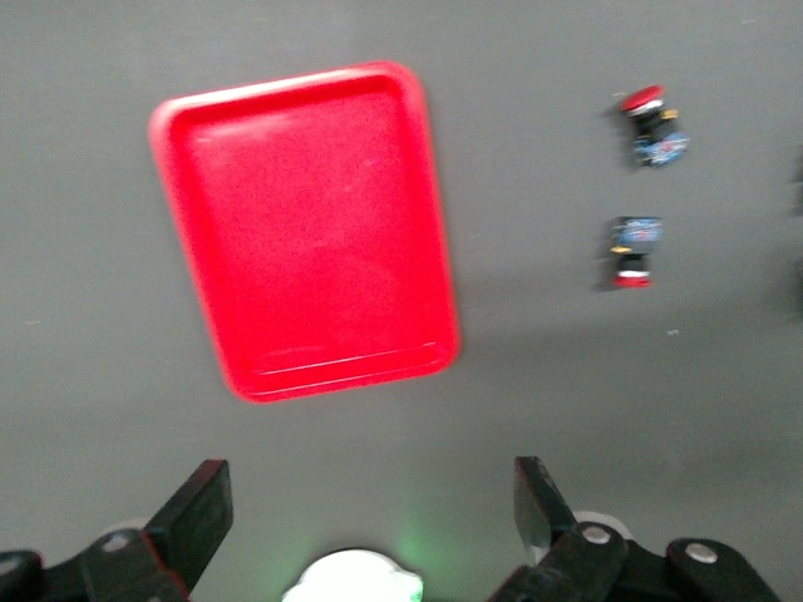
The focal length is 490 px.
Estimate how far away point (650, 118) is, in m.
0.490
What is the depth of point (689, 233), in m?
0.557
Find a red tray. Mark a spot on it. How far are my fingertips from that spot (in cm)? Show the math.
Where the fingertips would meet: pixel (374, 490), depth ≈ 16.4 cm
Red tray: pixel (299, 178), depth ≈ 51.5 cm
Ahead = object depth − fingertip depth = 51.5 − 16.4 = 35.1 cm
Right of the fingertips ≈ -10.2 cm
Down from the fingertips ≈ -19.8 cm
Total distance = √(ahead² + right² + down²) = √(35.1² + (-10.2)² + (-19.8)²) = 41.6 cm
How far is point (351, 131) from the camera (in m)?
0.503
